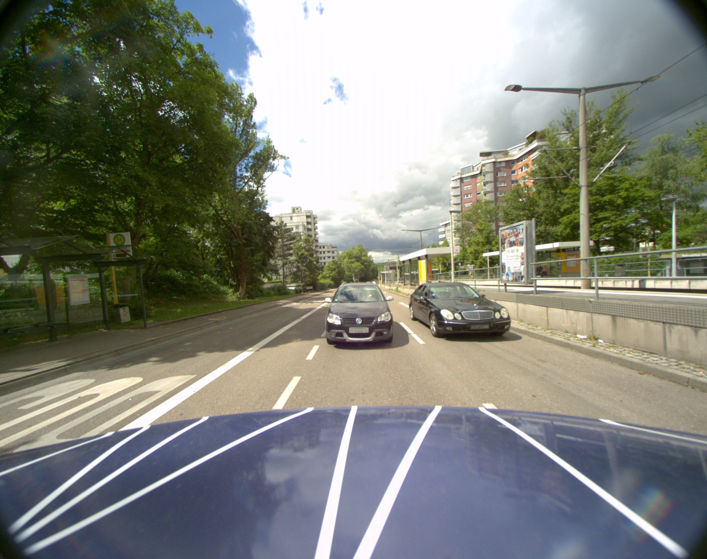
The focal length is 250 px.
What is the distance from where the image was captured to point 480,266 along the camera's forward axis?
46.0 meters

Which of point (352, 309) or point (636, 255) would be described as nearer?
point (352, 309)

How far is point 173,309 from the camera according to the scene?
15.6m

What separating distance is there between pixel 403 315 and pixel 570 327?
6.87 metres

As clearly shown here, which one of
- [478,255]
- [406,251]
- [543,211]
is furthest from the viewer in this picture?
[406,251]

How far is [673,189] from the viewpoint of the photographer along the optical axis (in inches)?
1359

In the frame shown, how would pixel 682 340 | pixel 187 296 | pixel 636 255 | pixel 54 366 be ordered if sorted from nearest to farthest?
pixel 682 340
pixel 54 366
pixel 187 296
pixel 636 255

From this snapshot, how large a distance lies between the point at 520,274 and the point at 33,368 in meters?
12.0

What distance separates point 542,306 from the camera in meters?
6.59

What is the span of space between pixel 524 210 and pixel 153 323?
48.1 m

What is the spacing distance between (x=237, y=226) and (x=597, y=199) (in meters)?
42.2

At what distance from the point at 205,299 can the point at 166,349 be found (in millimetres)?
14601

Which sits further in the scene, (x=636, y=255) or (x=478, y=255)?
(x=478, y=255)

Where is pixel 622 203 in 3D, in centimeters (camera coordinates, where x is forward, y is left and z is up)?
(3021, -3260, 954)

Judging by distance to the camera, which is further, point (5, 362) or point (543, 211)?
point (543, 211)

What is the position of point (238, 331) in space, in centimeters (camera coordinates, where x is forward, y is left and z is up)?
(895, 419, -178)

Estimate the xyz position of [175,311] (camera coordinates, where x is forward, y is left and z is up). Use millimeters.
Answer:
(15154, 10938, -1765)

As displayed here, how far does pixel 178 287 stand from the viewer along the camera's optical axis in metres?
19.2

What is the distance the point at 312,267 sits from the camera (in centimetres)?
4057

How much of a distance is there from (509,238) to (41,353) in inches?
529

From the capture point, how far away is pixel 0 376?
4.72 meters

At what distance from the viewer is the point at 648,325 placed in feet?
13.5

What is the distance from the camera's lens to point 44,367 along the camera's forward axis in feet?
16.8
